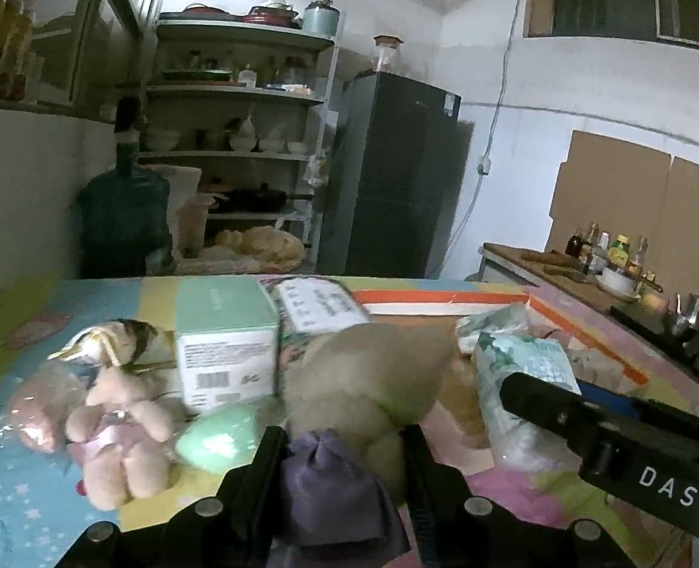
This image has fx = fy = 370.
Estimate how far from the lens the purple dress at (x=334, y=502) is.
=> ~0.08 metres
Where along the depth axis is the surface at (x=422, y=150), counting from the camera?
=> ~1.96 metres
How much distance separates the camera from the surface at (x=78, y=295)?
=> ~0.35 metres
Where along the depth axis is the surface at (x=614, y=176), counting from the camera?
=> ~1.27 metres
The surface at (x=140, y=136) is how far from the camera?
=> ~1.54 metres
